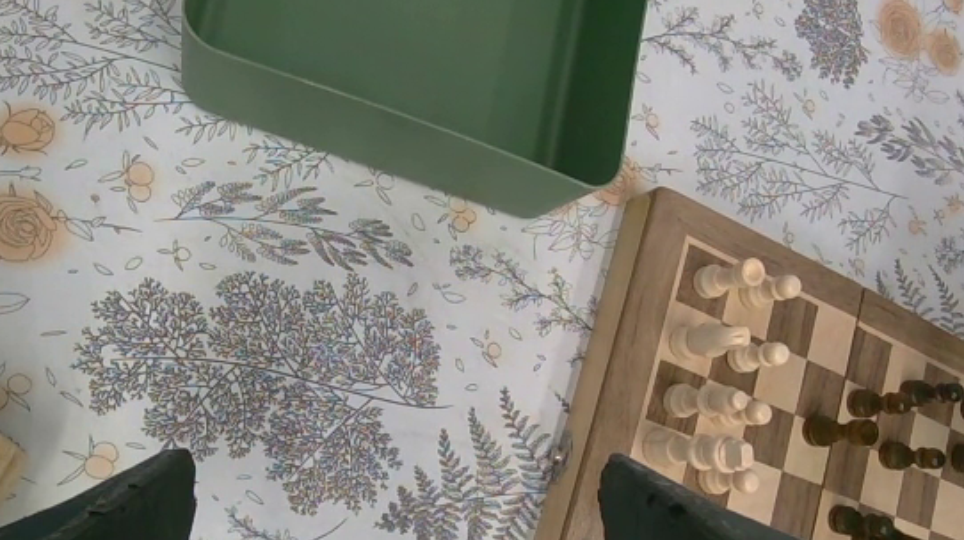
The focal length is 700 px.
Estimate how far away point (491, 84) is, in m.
0.337
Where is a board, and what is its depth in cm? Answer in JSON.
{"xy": [851, 341], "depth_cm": 37.5}
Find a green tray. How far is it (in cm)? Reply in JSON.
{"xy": [466, 68], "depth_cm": 33.3}
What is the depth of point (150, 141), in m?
0.286
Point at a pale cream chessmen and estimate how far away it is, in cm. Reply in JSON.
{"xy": [715, 281], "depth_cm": 33.5}
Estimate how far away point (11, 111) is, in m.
0.270
